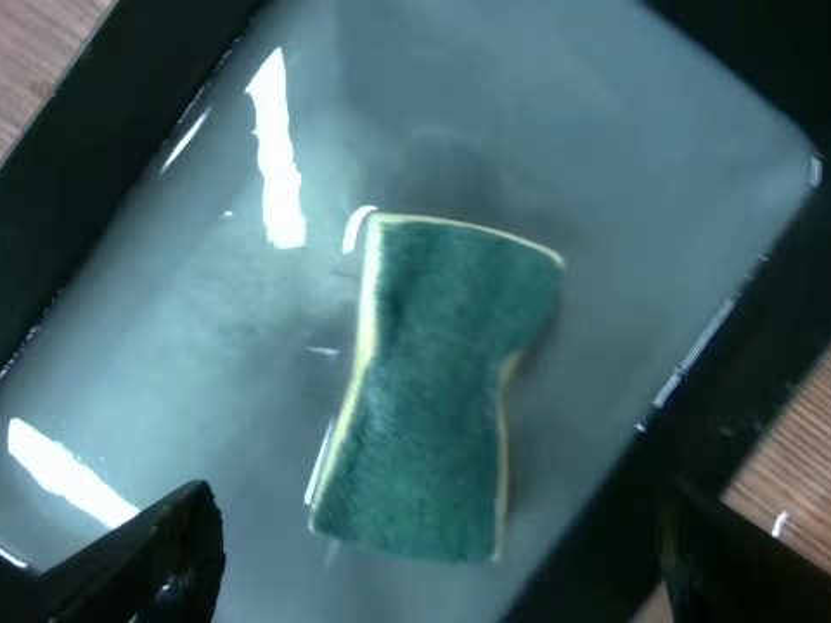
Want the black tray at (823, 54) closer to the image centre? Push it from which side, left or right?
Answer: Right.
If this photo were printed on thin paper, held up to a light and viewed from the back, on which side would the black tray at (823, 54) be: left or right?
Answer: Left.
